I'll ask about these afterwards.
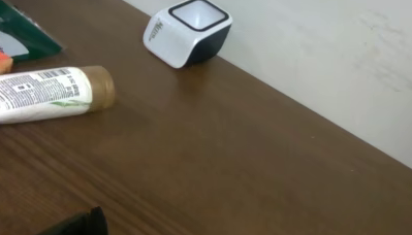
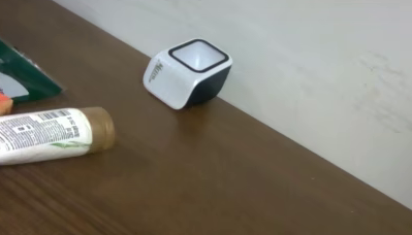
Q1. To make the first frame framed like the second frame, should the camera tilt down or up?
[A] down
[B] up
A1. B

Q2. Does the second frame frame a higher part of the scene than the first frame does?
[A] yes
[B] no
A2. A

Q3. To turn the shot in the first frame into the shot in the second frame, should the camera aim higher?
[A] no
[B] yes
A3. B

